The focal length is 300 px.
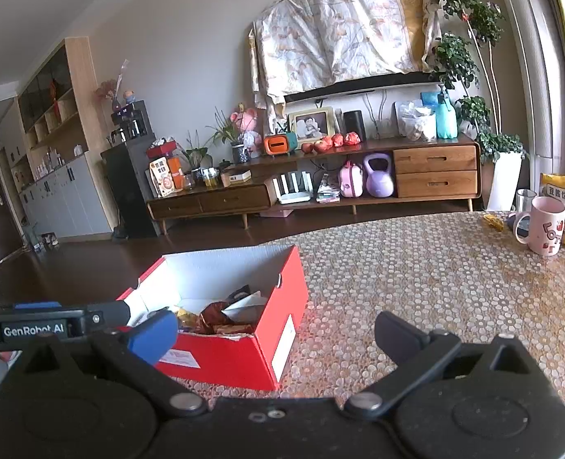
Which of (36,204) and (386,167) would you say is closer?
(386,167)

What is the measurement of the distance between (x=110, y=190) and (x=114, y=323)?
10.350 ft

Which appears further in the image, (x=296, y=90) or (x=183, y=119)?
(x=183, y=119)

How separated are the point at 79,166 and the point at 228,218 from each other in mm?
1800

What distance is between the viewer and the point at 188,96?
229.4cm

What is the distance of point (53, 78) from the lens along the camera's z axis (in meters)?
2.41

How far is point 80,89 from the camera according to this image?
7.831 ft

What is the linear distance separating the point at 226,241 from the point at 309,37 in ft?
5.00

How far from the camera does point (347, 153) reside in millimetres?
1752

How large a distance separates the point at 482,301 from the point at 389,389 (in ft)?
1.49

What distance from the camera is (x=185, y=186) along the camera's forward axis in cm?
246.8

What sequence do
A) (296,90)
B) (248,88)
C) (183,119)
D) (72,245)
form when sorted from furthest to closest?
1. (72,245)
2. (183,119)
3. (248,88)
4. (296,90)

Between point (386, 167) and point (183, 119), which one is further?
point (183, 119)

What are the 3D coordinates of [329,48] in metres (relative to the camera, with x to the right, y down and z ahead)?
(0.295, -1.142, 1.664)

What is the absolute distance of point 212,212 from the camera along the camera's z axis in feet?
7.48

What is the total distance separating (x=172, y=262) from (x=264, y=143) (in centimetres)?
157.8

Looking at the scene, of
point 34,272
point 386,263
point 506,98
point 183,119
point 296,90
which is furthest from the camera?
point 34,272

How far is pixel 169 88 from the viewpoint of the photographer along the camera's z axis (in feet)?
7.59

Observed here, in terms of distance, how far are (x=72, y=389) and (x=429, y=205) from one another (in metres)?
2.10

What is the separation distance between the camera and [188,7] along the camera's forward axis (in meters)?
1.92

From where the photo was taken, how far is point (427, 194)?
1656mm

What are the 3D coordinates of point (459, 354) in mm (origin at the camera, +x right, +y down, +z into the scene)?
(53, 36, 74)

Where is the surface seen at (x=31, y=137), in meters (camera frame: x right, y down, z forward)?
(-3.432, -1.316, 3.007)
